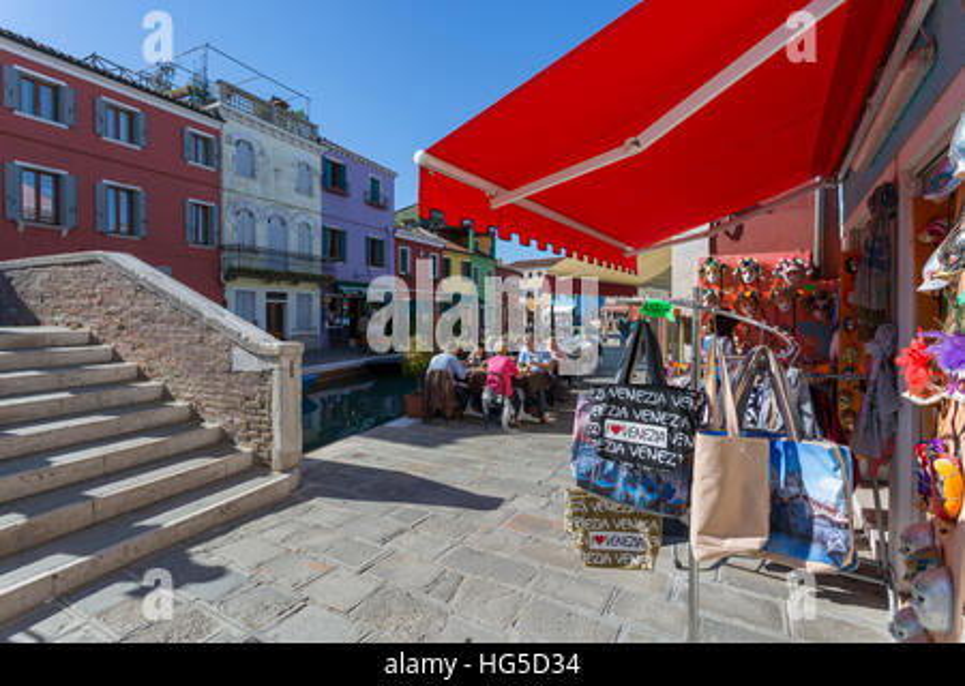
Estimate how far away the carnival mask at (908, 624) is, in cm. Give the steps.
Edges: (888, 630), (926, 631)
True size ≈ 15.7 cm
Size in pixels = sqrt((926 - 888)^2 + (631 - 630)^2) = 38 px
Focal length ≈ 470 px
Depth = focal length * true size / size in pixels = 470 * 15.7 / 38 = 194.2 cm
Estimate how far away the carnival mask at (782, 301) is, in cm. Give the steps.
Edges: (781, 285), (781, 313)
True size ≈ 30.4 cm
Size in pixels = 313 - 285 = 28 px
Depth = focal length * true size / size in pixels = 470 * 30.4 / 28 = 510.3 cm
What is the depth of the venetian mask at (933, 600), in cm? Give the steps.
Edges: (933, 567), (933, 633)
True size ≈ 24.3 cm
Size in pixels = 633 - 567 = 66 px
Depth = focal length * true size / size in pixels = 470 * 24.3 / 66 = 173.0 cm
